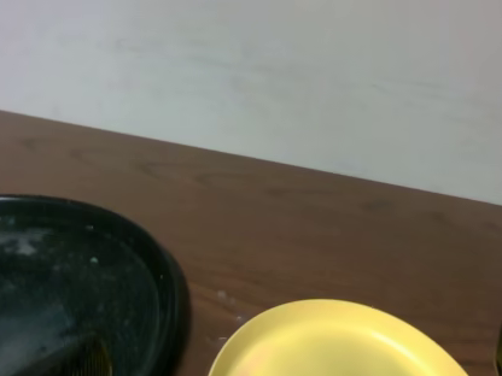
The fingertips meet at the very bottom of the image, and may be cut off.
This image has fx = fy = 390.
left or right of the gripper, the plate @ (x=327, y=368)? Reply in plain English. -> The lateral correction needed for the plate @ (x=327, y=368) is to the right.
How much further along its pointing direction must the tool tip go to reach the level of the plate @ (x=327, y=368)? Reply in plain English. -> The axial distance from the jaws to the plate @ (x=327, y=368) is 0.141 meters.
